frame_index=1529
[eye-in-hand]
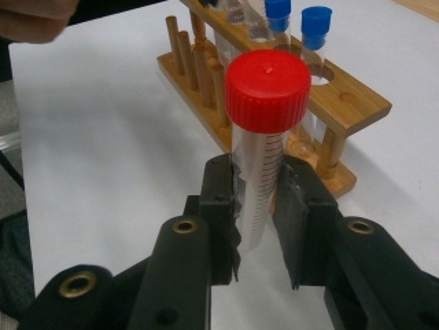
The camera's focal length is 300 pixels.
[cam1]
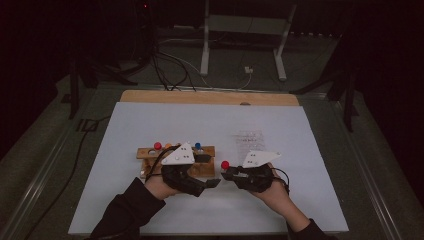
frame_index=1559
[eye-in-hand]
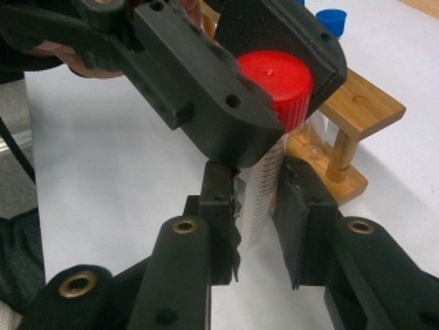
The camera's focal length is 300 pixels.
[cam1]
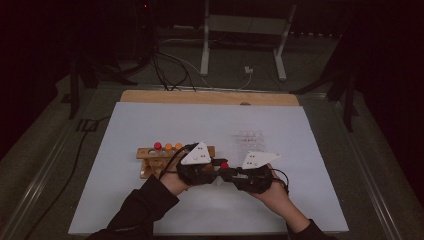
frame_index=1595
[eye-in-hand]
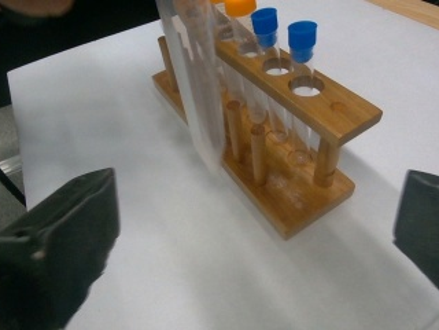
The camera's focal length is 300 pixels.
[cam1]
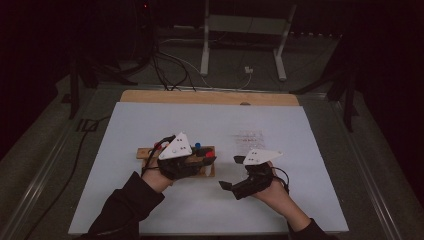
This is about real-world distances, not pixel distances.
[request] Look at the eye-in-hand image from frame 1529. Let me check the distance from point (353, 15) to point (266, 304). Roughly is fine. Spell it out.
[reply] Thirty-nine centimetres.
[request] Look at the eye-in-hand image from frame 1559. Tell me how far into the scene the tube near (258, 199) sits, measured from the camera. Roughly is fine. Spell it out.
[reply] Ten centimetres.
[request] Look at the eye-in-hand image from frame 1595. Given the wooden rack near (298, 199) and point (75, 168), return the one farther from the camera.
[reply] Point (75, 168).
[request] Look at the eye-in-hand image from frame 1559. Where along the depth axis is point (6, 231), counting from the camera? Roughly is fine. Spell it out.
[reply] Thirty centimetres.
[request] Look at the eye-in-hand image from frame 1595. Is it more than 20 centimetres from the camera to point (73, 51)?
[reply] Yes.
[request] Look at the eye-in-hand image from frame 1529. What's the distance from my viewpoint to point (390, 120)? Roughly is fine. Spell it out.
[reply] Twenty-seven centimetres.
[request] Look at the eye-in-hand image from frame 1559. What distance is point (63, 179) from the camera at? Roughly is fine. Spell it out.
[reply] Twenty-six centimetres.
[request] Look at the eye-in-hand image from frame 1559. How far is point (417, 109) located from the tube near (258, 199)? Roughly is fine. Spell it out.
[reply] Twenty-six centimetres.
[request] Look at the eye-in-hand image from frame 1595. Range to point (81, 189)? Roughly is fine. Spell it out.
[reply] Seven centimetres.
